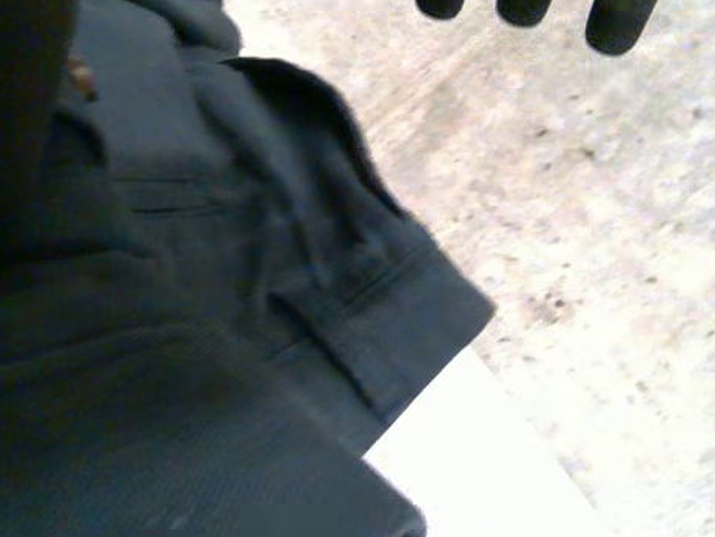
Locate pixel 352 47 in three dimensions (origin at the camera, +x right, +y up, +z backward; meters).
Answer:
(-0.005, 0.202, -0.542)

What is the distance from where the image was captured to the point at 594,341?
0.469 m

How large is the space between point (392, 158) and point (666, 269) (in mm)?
231

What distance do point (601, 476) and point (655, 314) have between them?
0.416 feet

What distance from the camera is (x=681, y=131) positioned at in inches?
17.61

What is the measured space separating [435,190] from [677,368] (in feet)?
0.733

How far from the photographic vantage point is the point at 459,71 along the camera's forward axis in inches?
19.95

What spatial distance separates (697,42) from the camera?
1.457 ft

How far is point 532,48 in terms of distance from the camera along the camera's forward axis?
0.486m

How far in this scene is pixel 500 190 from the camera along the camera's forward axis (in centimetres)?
49.4

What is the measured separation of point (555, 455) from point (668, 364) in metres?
0.107

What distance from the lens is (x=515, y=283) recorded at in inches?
19.27

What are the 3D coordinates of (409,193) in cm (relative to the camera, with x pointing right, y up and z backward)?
(4.4, 6.5, -52.1)

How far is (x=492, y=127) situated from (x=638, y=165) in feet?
0.375

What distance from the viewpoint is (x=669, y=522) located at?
45.1 cm

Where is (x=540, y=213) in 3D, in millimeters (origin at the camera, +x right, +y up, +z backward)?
(144, 44, -483)

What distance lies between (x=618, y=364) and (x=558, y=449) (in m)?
0.079

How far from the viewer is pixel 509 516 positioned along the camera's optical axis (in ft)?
1.268
